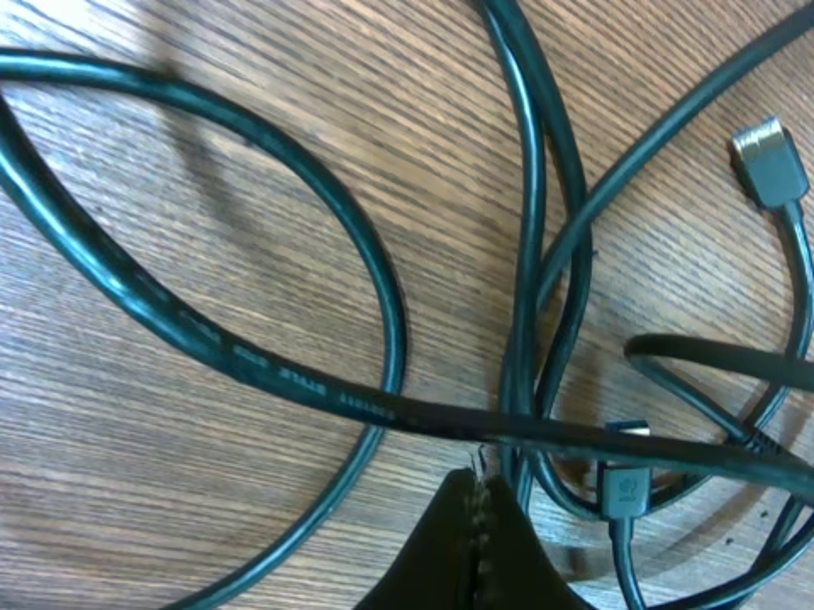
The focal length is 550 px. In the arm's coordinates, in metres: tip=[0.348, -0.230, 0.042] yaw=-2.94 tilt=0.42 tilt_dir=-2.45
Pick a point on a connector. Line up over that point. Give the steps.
Connector: pixel (765, 160)
Where the gripper would land: (407, 391)
Error right in the image ≈ 0.102 m
Error up in the image ≈ 0.058 m
Image right, in the arm's axes = (cos(yaw), sin(yaw)) = (cos(-2.94), sin(-2.94)) = (-0.980, -0.200)
Image up, in the arm's axes = (-sin(yaw), cos(yaw)) = (0.200, -0.980)
Move = error right × image right + error up × image up = 0.102 × (-0.980, -0.200) + 0.058 × (0.200, -0.980) = (-0.088, -0.077) m
Target = tip + move = (0.348, -0.230) + (-0.088, -0.077) = (0.260, -0.307) m
Length of the move = √((-0.088)² + (-0.077)²) = 0.117 m
Already lined up (within 0.02 m)? 0.117 ≥ 0.02, so no
